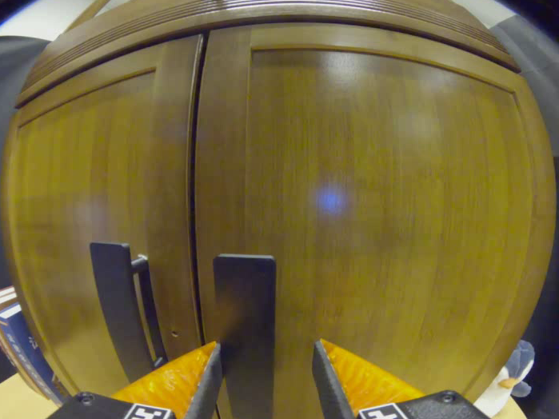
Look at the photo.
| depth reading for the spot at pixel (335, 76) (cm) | 13.7 |
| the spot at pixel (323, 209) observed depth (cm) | 14.3 |
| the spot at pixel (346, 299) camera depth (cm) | 14.5 |
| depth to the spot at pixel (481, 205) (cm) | 13.3 |
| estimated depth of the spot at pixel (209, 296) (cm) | 14.8 |
